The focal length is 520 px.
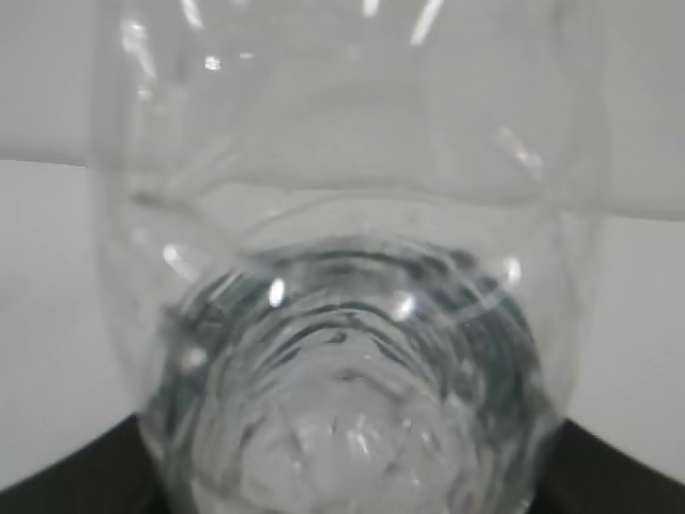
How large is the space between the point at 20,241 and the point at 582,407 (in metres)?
0.444

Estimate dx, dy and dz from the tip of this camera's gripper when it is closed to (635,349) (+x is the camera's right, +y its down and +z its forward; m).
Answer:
(0.174, 0.041, 0.195)

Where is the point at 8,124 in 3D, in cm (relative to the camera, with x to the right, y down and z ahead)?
(-33.8, -11.3, 53.1)

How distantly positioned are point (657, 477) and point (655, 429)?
0.244 m

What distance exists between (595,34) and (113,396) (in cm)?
38.3

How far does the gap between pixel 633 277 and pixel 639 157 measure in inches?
3.83

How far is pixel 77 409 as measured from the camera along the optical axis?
0.977ft

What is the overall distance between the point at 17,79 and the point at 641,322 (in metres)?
0.558

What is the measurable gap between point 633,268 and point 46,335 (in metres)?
0.410

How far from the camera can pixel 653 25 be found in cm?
34.8

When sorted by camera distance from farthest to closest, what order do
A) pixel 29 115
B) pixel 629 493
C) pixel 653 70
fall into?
pixel 29 115, pixel 653 70, pixel 629 493

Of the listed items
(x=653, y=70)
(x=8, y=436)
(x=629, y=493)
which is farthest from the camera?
(x=653, y=70)

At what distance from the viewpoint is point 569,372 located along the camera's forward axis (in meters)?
0.303

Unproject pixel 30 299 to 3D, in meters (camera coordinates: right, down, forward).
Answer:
(-0.228, 0.045, 0.384)

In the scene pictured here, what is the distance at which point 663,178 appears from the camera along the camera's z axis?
16.23 inches

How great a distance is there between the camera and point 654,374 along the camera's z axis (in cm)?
29.9

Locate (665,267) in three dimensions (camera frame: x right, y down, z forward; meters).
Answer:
(0.232, 0.021, 0.383)

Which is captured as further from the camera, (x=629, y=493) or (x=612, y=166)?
(x=612, y=166)

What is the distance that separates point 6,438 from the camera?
283 millimetres

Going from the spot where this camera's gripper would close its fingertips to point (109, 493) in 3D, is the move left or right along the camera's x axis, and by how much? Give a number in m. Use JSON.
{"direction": "left", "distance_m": 0.026}

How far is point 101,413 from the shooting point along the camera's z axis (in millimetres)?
294

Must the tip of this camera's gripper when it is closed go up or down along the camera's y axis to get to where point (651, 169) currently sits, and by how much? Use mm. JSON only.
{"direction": "up", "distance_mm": 78}

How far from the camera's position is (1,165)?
57.4 centimetres

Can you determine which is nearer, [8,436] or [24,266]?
[8,436]

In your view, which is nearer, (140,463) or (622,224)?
(140,463)

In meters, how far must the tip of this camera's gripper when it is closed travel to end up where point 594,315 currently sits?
0.276

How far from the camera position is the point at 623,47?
0.360 m
